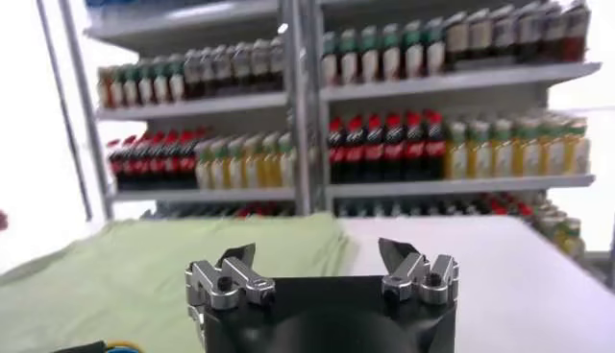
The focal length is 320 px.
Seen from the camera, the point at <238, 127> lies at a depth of one hundred five centimetres.
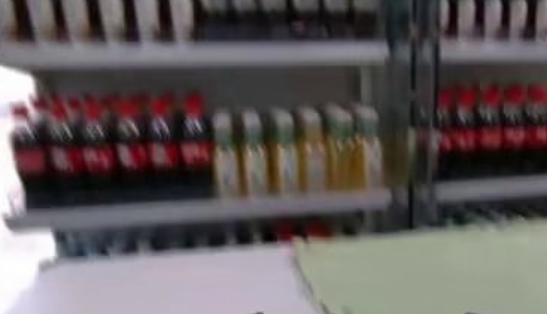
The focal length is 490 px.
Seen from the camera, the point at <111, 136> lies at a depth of eighty-nine centimetres.
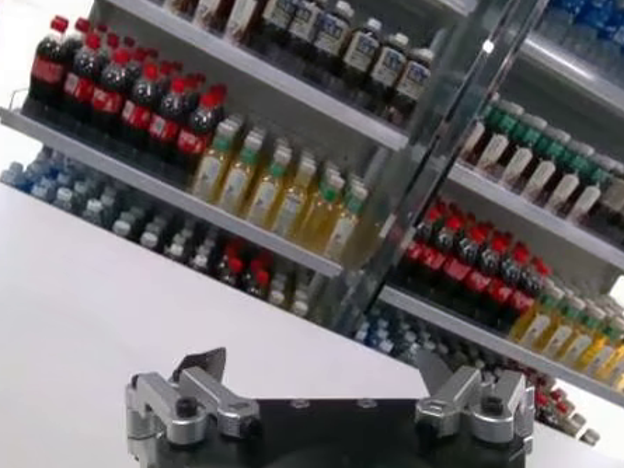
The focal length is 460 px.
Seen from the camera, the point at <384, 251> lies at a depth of one hundred nine centimetres.
